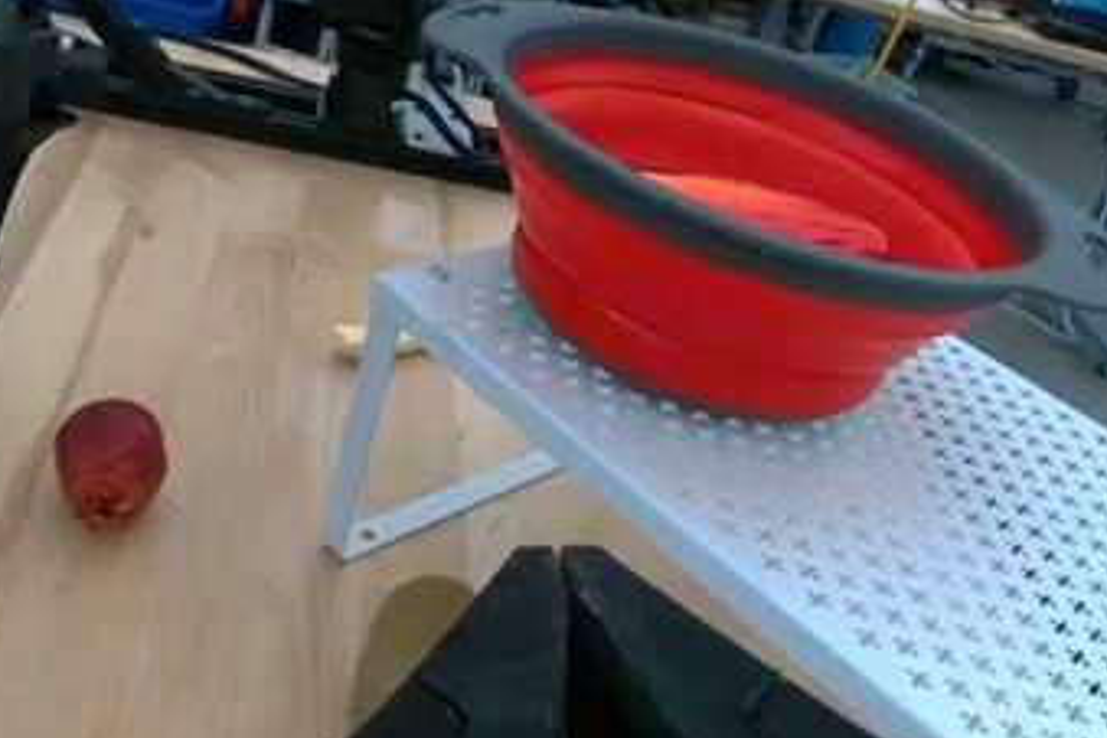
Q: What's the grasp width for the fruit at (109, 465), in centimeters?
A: Roughly 4.0 centimeters.
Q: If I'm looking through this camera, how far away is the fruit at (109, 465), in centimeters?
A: Roughly 41.4 centimeters.
